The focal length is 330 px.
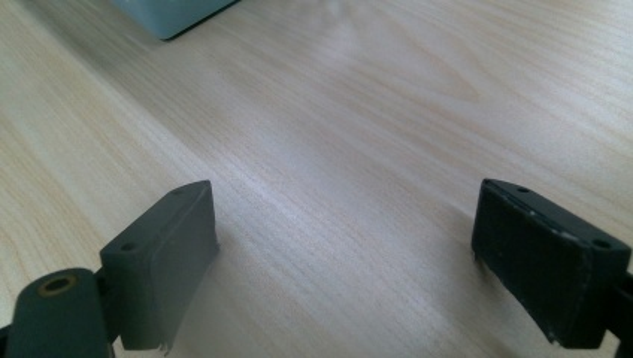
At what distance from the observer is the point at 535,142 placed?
16.0cm

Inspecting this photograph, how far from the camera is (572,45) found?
192 mm

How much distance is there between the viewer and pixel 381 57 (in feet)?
0.645

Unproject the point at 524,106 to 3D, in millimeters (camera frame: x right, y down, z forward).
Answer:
(111, -38, 172)

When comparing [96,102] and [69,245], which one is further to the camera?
[96,102]

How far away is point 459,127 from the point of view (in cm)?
16.8

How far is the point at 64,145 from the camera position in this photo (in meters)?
0.175

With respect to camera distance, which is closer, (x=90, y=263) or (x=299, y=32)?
(x=90, y=263)

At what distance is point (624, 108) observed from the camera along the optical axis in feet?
0.549

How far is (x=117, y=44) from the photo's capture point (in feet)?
0.707

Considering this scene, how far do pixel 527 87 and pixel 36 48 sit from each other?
31.0 cm

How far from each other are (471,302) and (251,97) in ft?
0.486

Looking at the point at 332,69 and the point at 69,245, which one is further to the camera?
the point at 332,69

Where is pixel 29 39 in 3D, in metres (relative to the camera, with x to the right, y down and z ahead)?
(-0.198, -0.096, 0.223)

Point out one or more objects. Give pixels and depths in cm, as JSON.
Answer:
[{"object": "basket", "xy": [170, 17], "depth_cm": 20.6}]

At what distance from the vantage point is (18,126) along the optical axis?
184 millimetres

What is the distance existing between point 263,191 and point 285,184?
0.037 ft

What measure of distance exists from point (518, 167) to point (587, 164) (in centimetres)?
3.2
